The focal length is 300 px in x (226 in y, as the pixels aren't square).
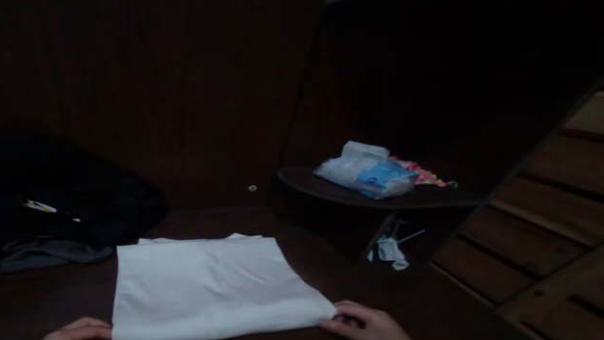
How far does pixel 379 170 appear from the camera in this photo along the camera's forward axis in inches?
22.76

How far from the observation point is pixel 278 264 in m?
0.449

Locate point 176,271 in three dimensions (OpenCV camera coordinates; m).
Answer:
(-0.171, 0.188, 0.375)

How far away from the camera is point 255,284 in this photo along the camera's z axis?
1.216ft

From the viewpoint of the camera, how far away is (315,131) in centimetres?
68.9

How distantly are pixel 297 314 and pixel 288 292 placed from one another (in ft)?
0.132

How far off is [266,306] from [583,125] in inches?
29.95

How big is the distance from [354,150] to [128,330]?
1.792ft

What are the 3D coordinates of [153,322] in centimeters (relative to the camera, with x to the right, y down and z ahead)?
(-14.9, 21.2, 25.4)

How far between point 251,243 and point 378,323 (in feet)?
0.772

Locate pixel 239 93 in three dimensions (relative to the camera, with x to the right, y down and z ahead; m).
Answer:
(-0.119, -0.182, 0.611)

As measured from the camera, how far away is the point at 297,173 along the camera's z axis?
64.4 cm

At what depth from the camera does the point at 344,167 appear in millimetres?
608

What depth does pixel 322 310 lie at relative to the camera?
1.120 ft

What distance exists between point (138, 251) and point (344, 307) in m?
0.313

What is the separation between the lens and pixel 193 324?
0.266m

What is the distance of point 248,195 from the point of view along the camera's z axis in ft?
2.242
